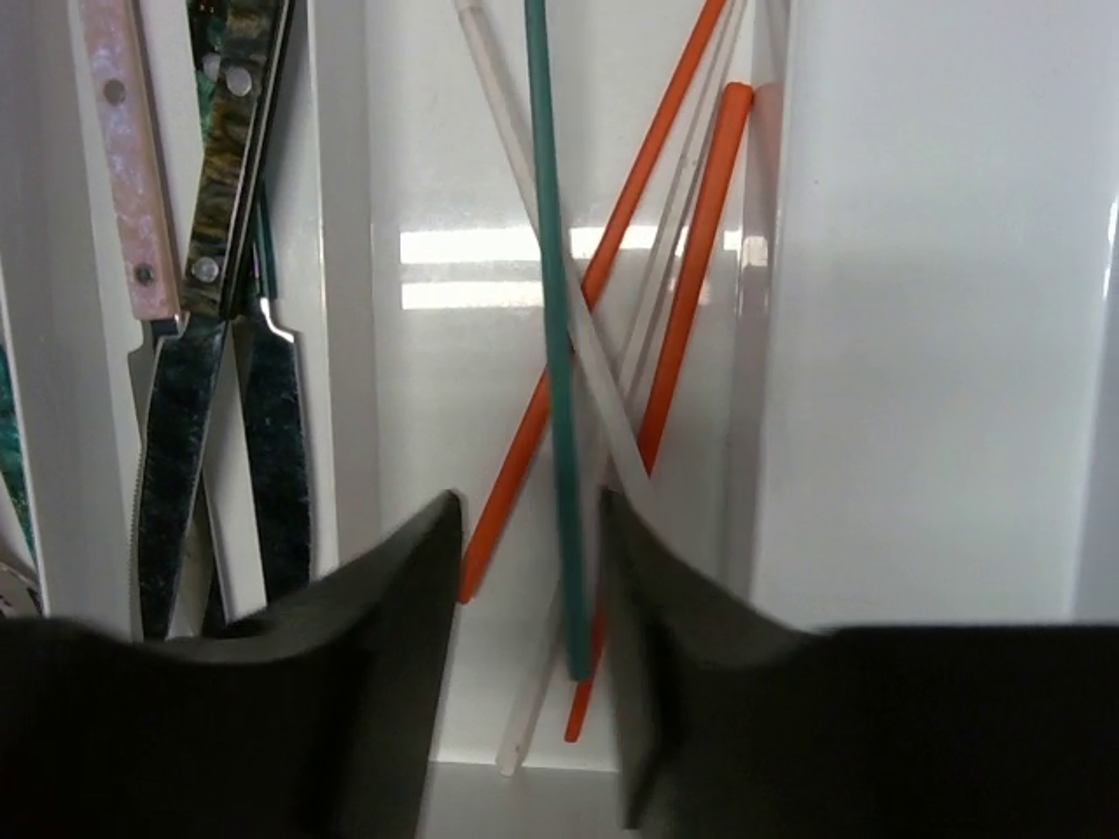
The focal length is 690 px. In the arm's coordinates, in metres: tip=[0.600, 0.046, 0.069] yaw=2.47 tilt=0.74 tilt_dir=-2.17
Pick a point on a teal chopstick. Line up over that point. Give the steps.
Teal chopstick: pixel (577, 621)
Spot straight below the gripper: (548, 467)
Gap right in the image ~ 0.009 m
Gap up in the image ~ -0.047 m
Image right, in the arm's axes = (cos(yaw), sin(yaw)) = (cos(2.47), sin(2.47)) = (-0.783, 0.622)
Image up, in the arm's axes = (-sin(yaw), cos(yaw)) = (-0.622, -0.783)
Move = gap right * image right + gap up * image up = 0.009 * (-0.783, 0.622) + (-0.047) * (-0.622, -0.783) = (0.022, 0.042) m
Goal = tip + move = (0.600, 0.046) + (0.022, 0.042) = (0.622, 0.088) m
Distance to move = sqrt(0.022**2 + 0.042**2) = 0.047 m
Lined up before moving (within 0.02 m)? 0.047 >= 0.02, so no
